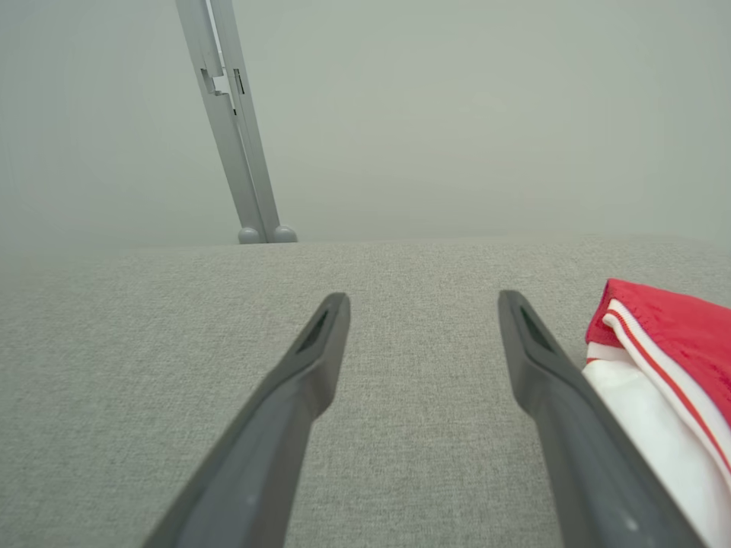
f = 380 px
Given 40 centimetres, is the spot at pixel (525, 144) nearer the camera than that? No
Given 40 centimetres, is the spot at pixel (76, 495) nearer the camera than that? Yes
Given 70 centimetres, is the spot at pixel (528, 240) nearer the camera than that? Yes
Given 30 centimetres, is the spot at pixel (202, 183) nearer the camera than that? No
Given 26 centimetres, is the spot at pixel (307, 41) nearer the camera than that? No
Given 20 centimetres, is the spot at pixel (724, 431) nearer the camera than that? Yes
